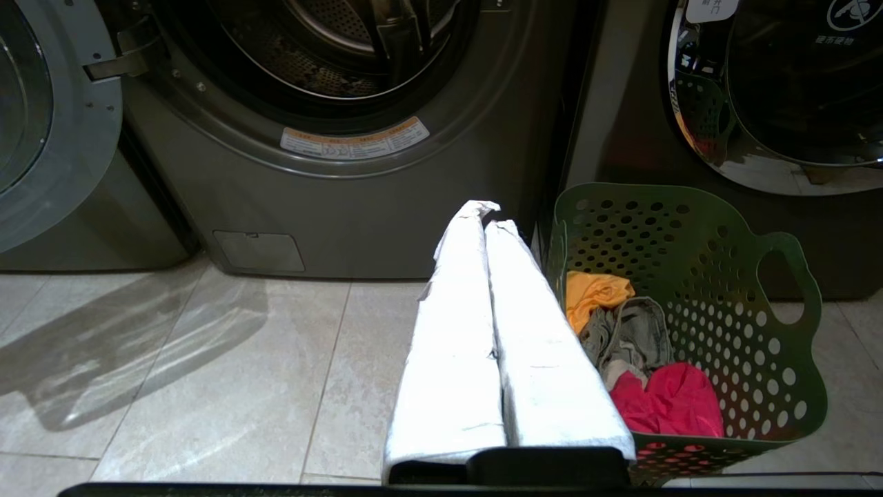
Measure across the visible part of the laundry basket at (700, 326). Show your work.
Physical span ~ 38.3 cm
Endpoints: (642, 186), (754, 455)
Apparent span = sqrt((754 - 642)**2 + (455 - 186)**2) = 291 px
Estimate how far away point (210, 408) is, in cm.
76.4
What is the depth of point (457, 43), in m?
0.604
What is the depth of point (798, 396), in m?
0.485
